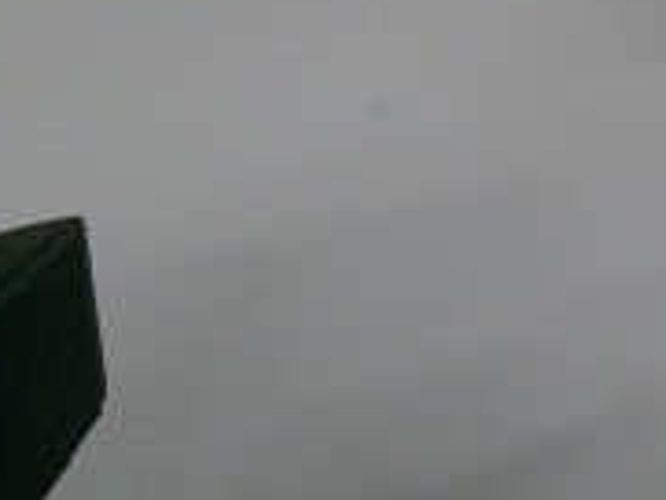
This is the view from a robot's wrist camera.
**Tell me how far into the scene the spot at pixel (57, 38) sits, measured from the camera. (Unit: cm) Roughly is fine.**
18 centimeters

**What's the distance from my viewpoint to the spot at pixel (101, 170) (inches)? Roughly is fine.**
7 inches

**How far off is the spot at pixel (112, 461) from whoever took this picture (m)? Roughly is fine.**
0.14 meters

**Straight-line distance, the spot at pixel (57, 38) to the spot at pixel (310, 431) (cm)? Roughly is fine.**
11 centimeters

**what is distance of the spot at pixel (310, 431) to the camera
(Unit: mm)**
144 millimeters

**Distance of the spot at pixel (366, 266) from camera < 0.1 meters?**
No

